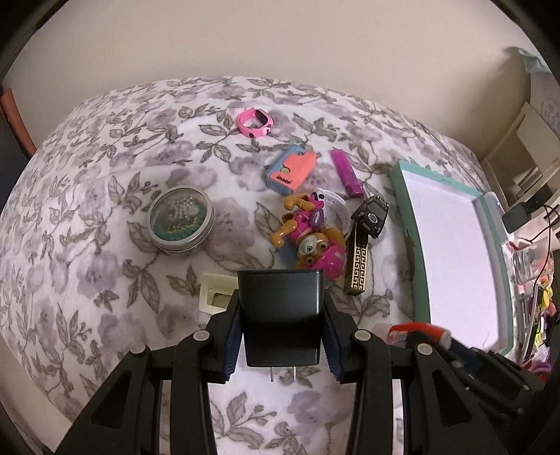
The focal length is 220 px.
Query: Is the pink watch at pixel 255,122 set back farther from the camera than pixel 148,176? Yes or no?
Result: yes
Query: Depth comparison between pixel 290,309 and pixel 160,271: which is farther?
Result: pixel 160,271
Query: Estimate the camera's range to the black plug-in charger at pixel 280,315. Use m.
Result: 0.096 meters
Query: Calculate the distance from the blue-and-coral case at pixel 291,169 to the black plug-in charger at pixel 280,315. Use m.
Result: 0.185 meters
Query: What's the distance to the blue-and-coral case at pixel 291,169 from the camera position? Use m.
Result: 0.239 meters
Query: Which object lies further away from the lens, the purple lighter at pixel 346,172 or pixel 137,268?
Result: the purple lighter at pixel 346,172
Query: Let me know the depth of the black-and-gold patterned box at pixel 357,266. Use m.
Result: 0.196 meters
